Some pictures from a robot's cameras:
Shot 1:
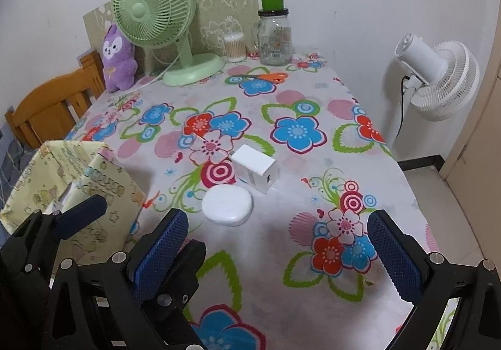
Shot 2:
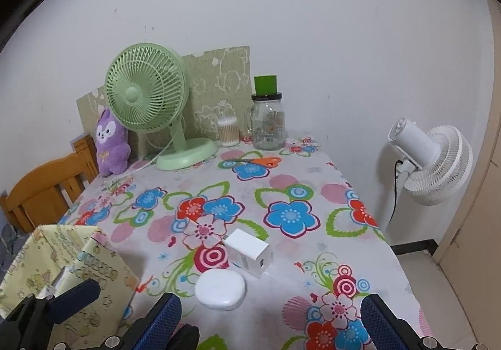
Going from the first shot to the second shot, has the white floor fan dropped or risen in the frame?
dropped
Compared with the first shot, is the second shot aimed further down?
no
